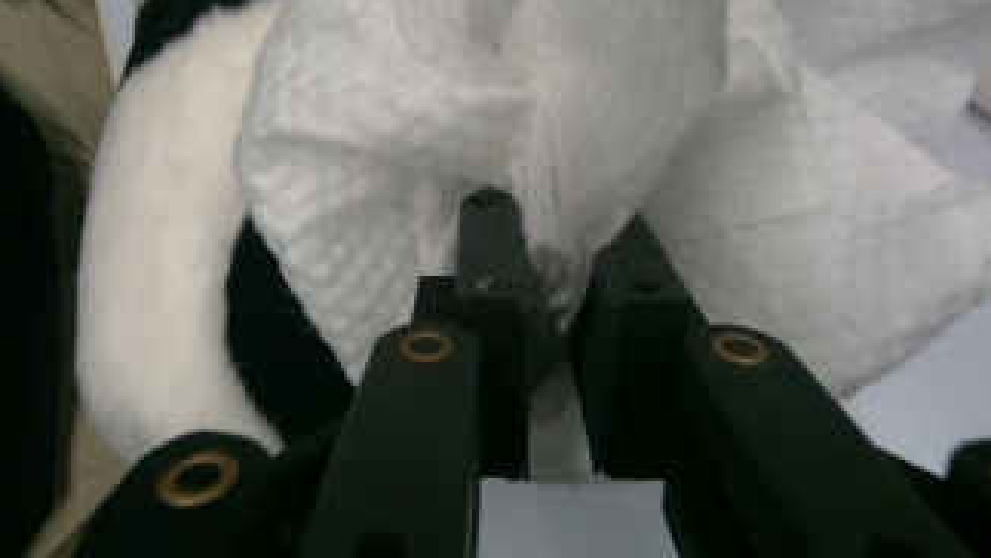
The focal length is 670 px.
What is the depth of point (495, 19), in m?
0.114
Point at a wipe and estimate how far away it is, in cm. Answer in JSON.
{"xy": [550, 44], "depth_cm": 11.0}
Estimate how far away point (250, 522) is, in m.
0.051
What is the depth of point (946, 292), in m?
0.095
